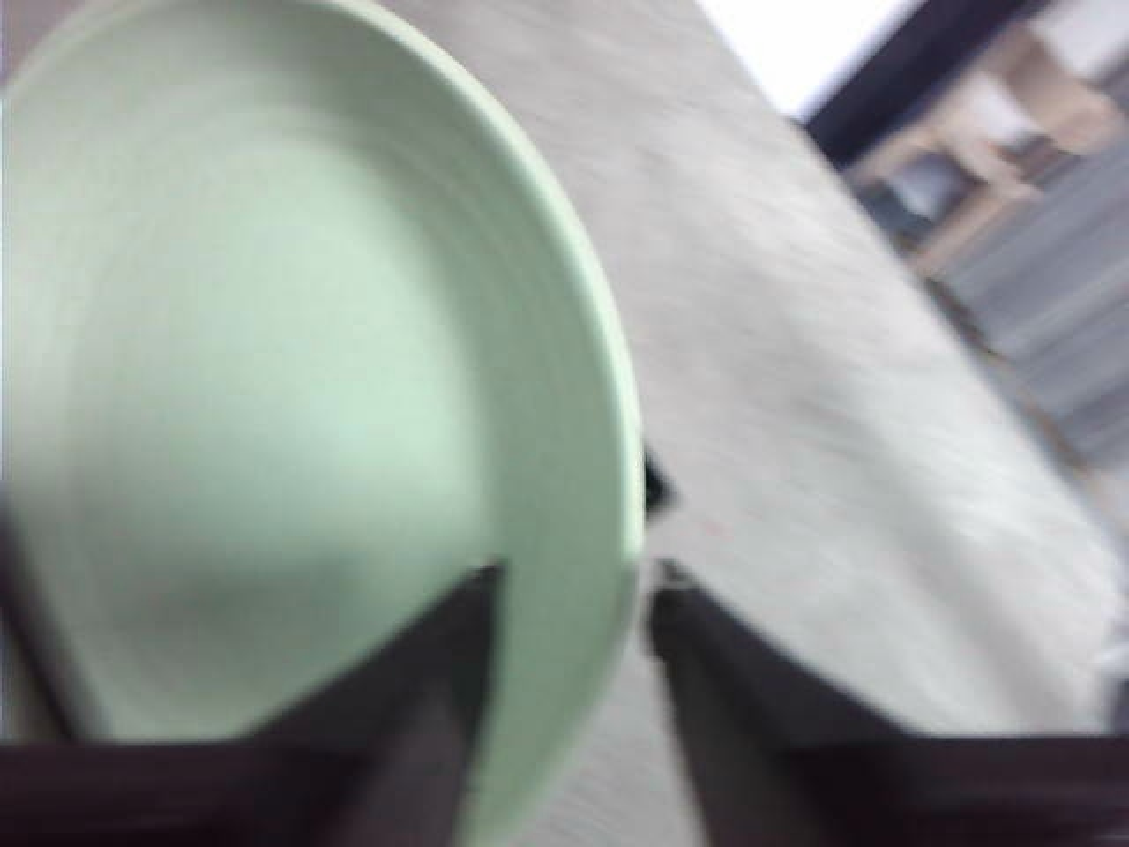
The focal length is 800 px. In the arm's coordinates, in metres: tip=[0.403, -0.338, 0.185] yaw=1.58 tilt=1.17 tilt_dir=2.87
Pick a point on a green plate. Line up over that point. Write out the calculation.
Green plate: pixel (320, 374)
Spot straight below the gripper: (271, 835)
Offset right in the image ≈ -0.043 m (measured parallel to the ground, though from here the point appears right of the landing spot)
Offset up in the image ≈ 0.055 m
Image right, in the arm's axes = (cos(yaw), sin(yaw)) = (cos(1.58), sin(1.58)) = (-0.009, 1.000)
Image up, in the arm's axes = (-sin(yaw), cos(yaw)) = (-1.000, -0.009)
Move = offset right × image right + offset up × image up = -0.043 × (-0.009, 1.000) + 0.055 × (-1.000, -0.009) = (-0.055, -0.043) m
Goal = tip + move = (0.403, -0.338) + (-0.055, -0.043) = (0.348, -0.381) m
Length of the move = √((-0.055)² + (-0.043)²) = 0.070 m
Lined up before moving (within 0.02 m)? 0.070 ≥ 0.02, so no
